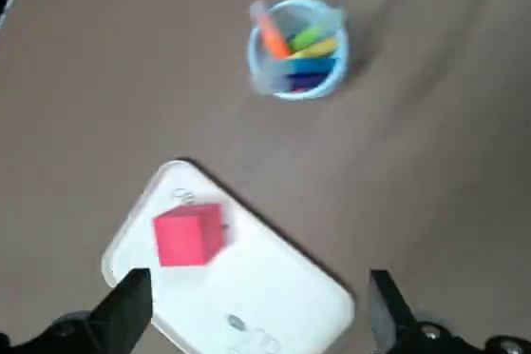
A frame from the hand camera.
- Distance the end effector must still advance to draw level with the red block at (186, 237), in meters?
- about 0.251 meters
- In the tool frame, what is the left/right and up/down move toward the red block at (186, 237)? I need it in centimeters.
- 10.4 centimeters left; 7.4 centimeters down
